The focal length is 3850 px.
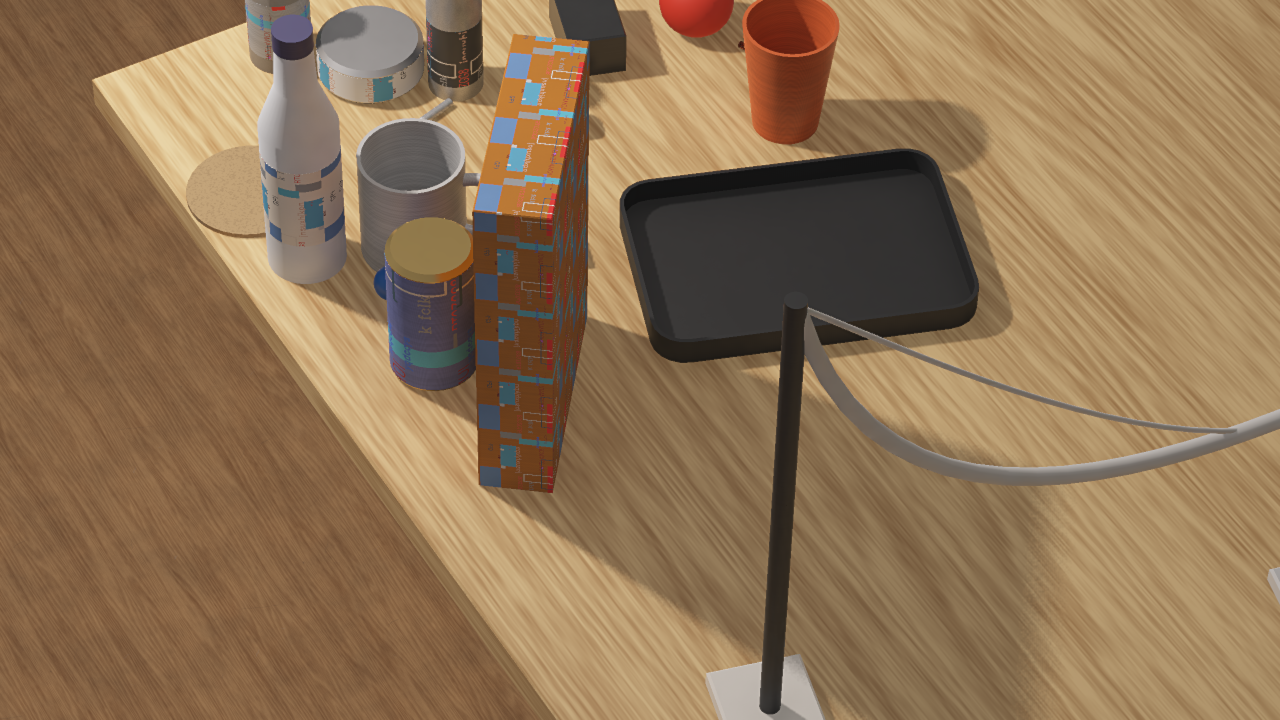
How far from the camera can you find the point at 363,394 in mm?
2823

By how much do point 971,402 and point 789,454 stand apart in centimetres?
44.0

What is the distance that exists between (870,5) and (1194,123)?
284 mm

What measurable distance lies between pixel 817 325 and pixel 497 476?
27.4cm

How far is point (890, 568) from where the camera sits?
106.97 inches

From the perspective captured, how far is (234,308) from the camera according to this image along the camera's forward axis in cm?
410.8

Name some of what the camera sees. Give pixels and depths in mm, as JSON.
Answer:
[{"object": "can", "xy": [431, 303], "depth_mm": 2754}, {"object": "mug", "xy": [409, 180], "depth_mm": 2932}]

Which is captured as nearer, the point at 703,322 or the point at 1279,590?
the point at 1279,590

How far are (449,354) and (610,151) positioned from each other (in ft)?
0.936

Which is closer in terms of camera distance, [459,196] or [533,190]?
[533,190]

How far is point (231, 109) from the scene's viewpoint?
3.029m

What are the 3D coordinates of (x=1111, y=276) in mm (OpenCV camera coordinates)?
(358, -63, 2918)

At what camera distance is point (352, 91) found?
302.4 centimetres

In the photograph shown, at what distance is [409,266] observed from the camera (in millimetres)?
2743

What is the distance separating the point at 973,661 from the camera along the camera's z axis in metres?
2.661

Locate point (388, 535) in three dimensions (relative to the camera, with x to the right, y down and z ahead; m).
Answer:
(-0.255, 0.178, 3.894)

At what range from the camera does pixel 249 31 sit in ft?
9.982

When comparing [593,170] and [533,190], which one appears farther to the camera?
[593,170]
